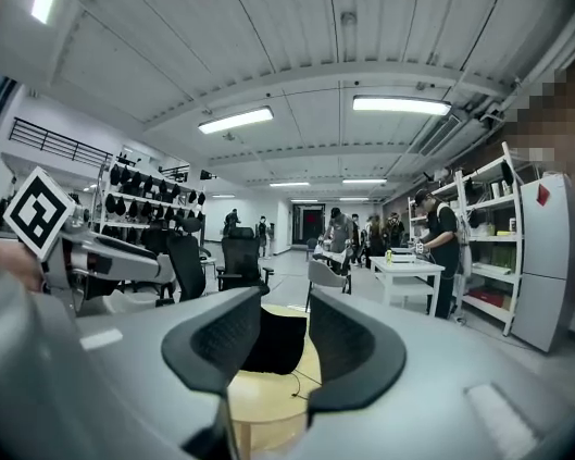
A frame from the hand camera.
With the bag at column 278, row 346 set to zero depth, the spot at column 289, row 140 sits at 2.46 m.
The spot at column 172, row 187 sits 2.59 m from the camera.
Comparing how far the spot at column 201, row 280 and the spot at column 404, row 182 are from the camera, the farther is the spot at column 404, row 182.
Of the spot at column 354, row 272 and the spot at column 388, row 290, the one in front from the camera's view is the spot at column 388, row 290.
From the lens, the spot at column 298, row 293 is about 2.89 m away.
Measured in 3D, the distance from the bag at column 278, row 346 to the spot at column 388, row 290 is 1.30 m.
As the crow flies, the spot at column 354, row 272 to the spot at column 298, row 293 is 2.11 m.
